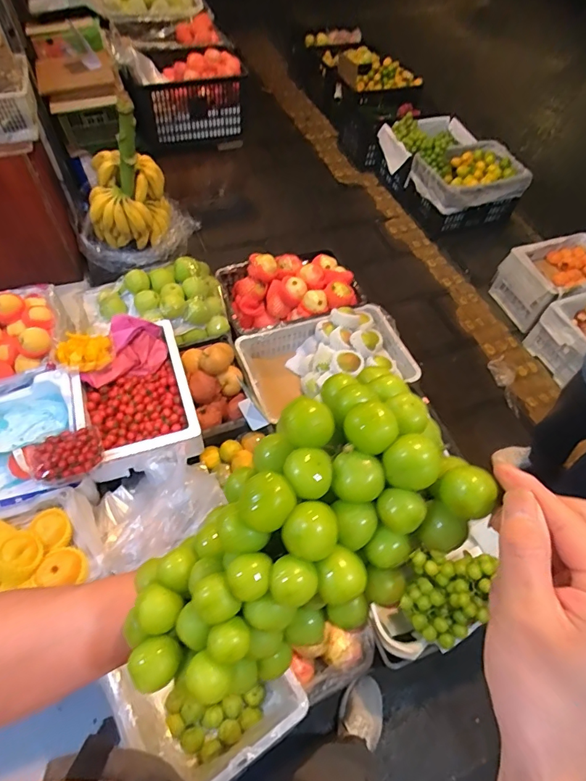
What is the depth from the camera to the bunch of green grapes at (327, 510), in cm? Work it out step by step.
Edges: (138, 692), (433, 420)
True size parallel to the image plane: about 25.5 cm
Size in the image = sqrt((433 - 138)^2 + (692 - 420)^2) = 401 px
Focal length: about 450 px
Distance = focal length * true size / size in the image = 450 * 25.5 / 401 = 28.6 cm
